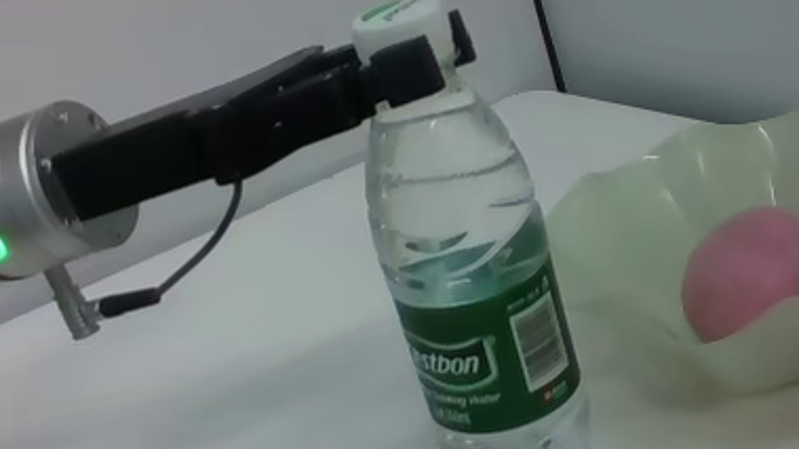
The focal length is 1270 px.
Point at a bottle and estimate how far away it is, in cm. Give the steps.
Pixel: (456, 216)
Opposite edges: (383, 266), (543, 220)
Size in the image = sqrt((543 - 383)**2 + (266 - 220)**2) = 166 px
True size ~ 5.9 cm
Distance from the camera = focal length * true size / size in the image = 1270 * 5.9 / 166 = 45.1 cm
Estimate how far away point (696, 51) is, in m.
0.814
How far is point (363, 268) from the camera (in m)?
0.746
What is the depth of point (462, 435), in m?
0.464
